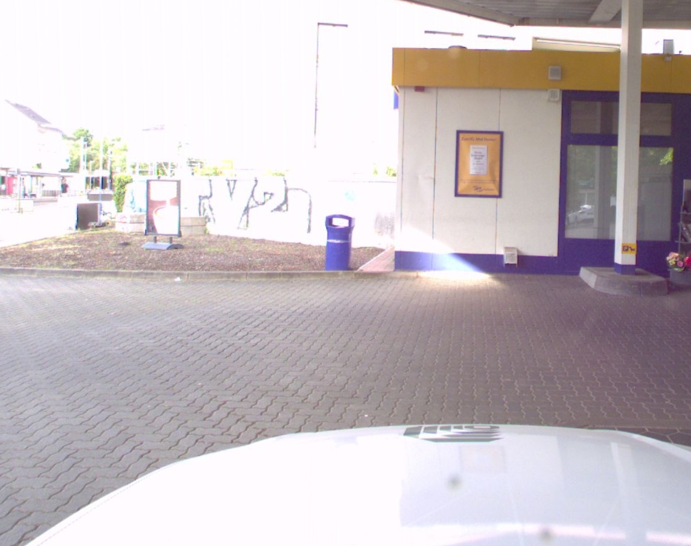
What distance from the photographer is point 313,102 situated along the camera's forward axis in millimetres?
39394

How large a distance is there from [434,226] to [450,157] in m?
1.12

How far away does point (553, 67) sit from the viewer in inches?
330

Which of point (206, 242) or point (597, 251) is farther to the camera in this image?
point (206, 242)

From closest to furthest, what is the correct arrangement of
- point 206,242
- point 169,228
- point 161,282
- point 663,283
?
point 663,283
point 161,282
point 169,228
point 206,242

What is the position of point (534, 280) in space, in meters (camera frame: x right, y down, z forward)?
(2.86, 0.13, 8.49)

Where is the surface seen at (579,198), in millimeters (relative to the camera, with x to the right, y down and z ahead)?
(3750, -1144, 8796)

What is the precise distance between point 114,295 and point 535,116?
22.4ft

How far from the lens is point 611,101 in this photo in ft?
27.7

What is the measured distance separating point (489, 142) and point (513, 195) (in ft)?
3.00

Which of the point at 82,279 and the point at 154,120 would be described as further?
the point at 154,120

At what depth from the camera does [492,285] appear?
8.32 meters

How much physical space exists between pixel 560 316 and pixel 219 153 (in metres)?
36.0

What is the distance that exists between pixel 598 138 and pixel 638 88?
3.23 feet

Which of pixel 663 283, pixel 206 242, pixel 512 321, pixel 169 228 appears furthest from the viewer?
pixel 206 242

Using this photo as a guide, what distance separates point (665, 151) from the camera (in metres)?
8.44

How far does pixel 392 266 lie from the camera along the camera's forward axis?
9857 mm

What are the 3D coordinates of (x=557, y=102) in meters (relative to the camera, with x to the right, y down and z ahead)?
(3.37, -2.64, 8.63)

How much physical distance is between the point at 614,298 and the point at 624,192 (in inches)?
64.3

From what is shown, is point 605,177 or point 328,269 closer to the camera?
point 605,177

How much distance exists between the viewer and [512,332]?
19.8 ft

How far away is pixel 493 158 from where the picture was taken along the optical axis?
8915mm

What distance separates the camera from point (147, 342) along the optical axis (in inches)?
252
